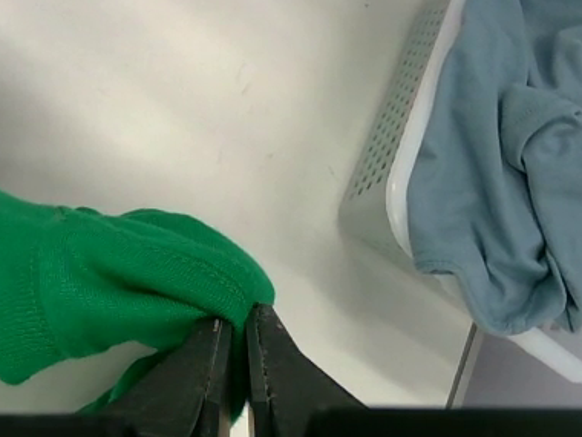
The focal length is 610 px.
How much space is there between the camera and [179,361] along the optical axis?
0.100 meters

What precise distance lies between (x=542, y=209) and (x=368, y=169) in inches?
4.67

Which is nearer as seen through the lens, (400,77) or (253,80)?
(253,80)

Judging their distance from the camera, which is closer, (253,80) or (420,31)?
(253,80)

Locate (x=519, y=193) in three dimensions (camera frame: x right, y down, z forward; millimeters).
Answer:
(133, -14, 366)

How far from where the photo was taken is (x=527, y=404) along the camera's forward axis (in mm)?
506

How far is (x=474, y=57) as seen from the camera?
14.49 inches

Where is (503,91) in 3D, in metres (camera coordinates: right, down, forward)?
(0.124, -0.075, 0.369)

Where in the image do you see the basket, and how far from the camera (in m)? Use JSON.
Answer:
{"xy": [414, 140], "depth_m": 0.359}

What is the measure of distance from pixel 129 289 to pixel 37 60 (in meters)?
0.266

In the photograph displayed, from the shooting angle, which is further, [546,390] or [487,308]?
[546,390]

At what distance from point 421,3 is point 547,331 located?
0.291 metres

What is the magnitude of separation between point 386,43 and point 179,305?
0.418 m

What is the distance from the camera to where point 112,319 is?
0.430ft

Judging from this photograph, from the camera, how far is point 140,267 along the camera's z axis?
132 mm

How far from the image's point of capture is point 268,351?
0.106 metres

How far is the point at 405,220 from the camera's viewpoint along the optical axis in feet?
1.132

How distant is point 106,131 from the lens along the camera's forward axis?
14.42 inches
